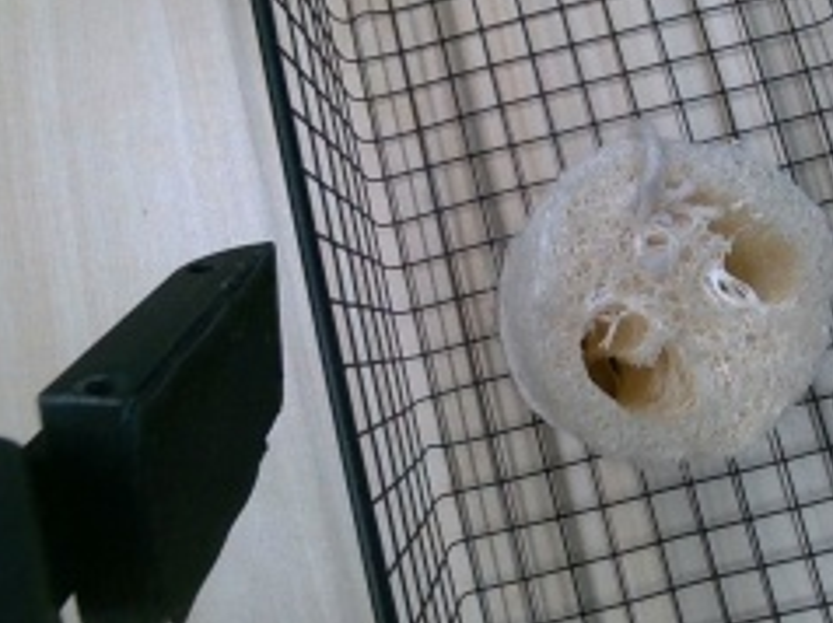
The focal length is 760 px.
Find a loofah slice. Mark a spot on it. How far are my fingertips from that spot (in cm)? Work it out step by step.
Where the fingertips would meet: pixel (545, 274), depth ≈ 11.2 cm
Loofah slice: pixel (666, 295), depth ≈ 13.8 cm
Forward = object depth − fingertip depth = 13.8 − 11.2 = 2.6 cm
Right of the fingertips ≈ 2.4 cm
Down from the fingertips ≈ 0.5 cm
Straight-line distance = √(forward² + right² + down²) = √(2.6² + 2.4² + 0.5²) = 3.6 cm
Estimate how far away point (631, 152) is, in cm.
13.4
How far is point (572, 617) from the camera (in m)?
0.208
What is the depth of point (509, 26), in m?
0.233
